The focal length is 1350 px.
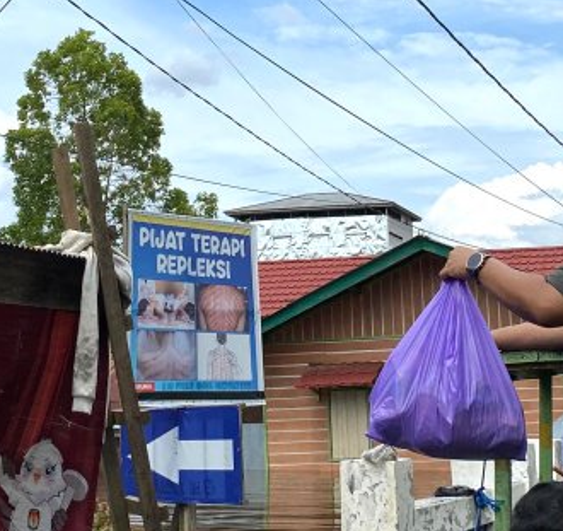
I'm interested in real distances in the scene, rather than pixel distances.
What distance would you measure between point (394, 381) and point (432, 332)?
0.22m

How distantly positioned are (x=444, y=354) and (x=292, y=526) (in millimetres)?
13113

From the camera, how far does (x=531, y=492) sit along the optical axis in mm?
2621

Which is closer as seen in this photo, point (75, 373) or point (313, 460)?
point (75, 373)

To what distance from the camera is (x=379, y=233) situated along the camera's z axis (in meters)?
40.5

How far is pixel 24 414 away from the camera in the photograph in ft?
24.0

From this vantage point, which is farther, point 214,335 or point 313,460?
point 313,460

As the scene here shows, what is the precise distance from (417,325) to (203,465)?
593 cm

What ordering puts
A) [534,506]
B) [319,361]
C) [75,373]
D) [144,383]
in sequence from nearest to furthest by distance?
1. [534,506]
2. [75,373]
3. [144,383]
4. [319,361]

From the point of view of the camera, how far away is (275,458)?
25.6m

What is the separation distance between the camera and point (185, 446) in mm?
10500

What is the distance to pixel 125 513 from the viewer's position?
734 centimetres

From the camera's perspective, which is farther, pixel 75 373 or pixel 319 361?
pixel 319 361

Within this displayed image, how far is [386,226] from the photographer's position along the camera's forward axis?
40.8 meters

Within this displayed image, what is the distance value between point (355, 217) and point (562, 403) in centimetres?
1649

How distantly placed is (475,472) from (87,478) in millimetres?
8165

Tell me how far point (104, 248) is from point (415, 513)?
189 inches

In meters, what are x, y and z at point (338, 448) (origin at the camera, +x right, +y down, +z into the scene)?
(1.06, 3.39, 25.05)

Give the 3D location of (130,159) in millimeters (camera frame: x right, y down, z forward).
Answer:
(-3175, -2215, 28504)

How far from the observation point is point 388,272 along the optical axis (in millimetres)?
24776

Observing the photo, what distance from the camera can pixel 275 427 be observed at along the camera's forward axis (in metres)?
25.5

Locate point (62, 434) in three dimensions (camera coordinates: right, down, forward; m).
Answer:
(-1.20, 0.92, 7.35)

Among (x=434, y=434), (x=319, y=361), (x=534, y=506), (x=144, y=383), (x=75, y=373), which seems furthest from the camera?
(x=319, y=361)
